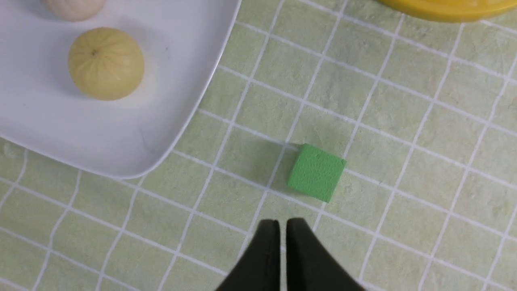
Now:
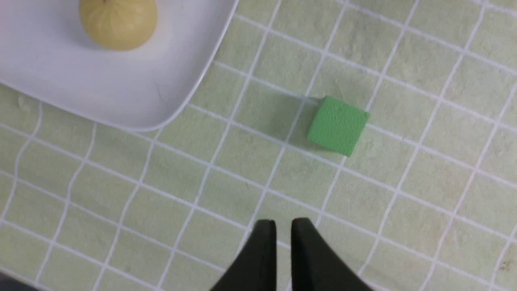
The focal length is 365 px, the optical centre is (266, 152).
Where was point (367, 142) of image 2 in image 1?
[346, 187]
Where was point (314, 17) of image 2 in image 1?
[293, 70]
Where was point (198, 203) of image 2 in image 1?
[181, 250]
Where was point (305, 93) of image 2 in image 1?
[286, 140]
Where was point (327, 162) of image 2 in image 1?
[308, 207]
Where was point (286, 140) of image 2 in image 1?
[268, 185]
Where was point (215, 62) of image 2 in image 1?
[199, 110]
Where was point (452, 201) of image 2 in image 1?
[430, 244]
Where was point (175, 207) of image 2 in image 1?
[157, 254]
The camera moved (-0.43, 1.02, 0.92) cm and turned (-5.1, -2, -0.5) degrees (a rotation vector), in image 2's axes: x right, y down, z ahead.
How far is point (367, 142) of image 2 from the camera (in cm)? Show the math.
In image 1: (346, 187)
Lens distortion: small
With the camera's turn undone = (346, 187) rotated by (5.1, 2, 0.5) degrees = (359, 155)
Shift in y = 155 − 142 = 13 px
Pixels from centre = 155 − 152 = 3 px
Depth = (focal length × move down − pixels from centre × move ahead) / shift = (365 × 1.02 − 3 × 0.92) / 13 = (372.3 − 2.76) / 13 = 369.54 / 13 = 28.4 cm
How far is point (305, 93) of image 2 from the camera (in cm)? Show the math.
In image 1: (286, 140)
Lens distortion: small
With the camera's turn undone = (286, 140) rotated by (5.1, 2, 0.5) degrees = (299, 107)
Shift in y = 107 − 93 = 14 px
Pixels from centre = 107 − 152 = -45 px
Depth = (focal length × move down − pixels from centre × move ahead) / shift = (365 × 1.02 − (-45) × 0.92) / 14 = (372.3 − (-41.4)) / 14 = 413.7 / 14 = 29.6 cm
